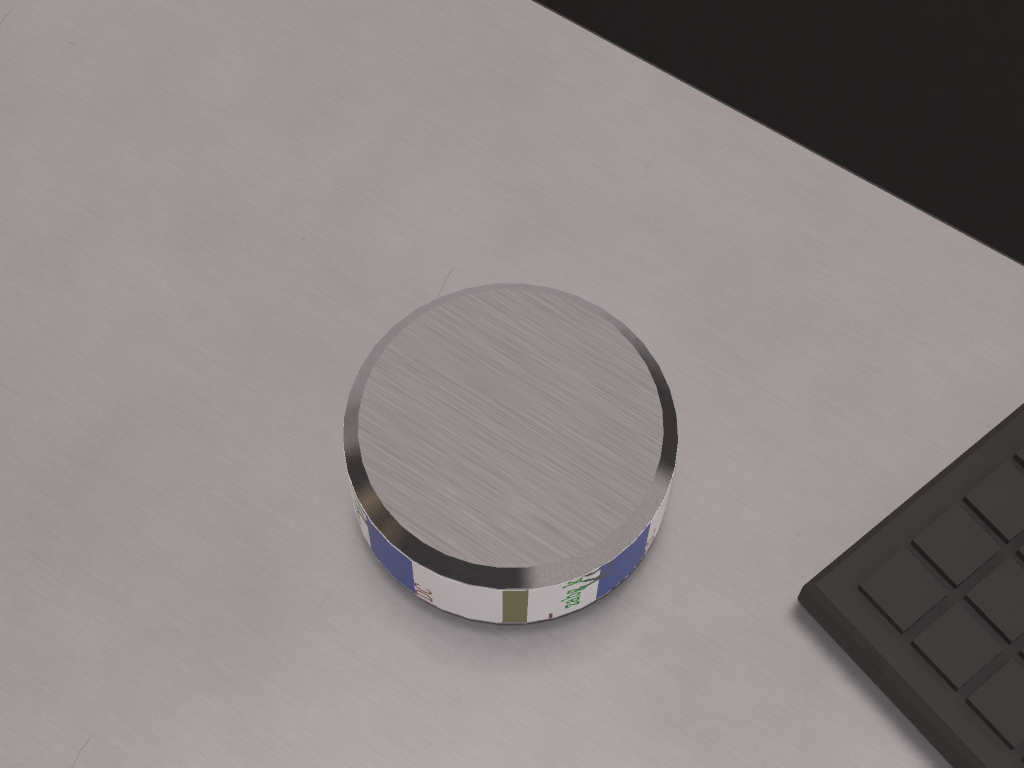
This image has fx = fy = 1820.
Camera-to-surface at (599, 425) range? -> about 18.1 in
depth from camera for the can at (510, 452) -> about 17.9 in
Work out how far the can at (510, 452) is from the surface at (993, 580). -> about 5.0 in
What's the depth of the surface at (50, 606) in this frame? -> about 18.6 in
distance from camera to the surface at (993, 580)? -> about 18.2 in
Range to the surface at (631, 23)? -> about 41.7 in
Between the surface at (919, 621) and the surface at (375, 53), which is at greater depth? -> the surface at (375, 53)
